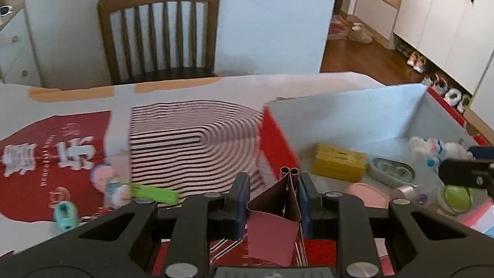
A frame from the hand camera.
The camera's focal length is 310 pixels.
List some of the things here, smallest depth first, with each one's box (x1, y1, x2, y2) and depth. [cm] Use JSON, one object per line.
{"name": "teal toy figure", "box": [54, 200, 79, 232], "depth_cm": 29.5}
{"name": "pink round object", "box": [90, 164, 116, 194], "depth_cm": 33.7}
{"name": "green marker", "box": [129, 184, 180, 205], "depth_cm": 34.8}
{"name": "pink round object", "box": [347, 183, 390, 208], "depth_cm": 37.6}
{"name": "yellow box", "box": [311, 144, 368, 182], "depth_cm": 40.7}

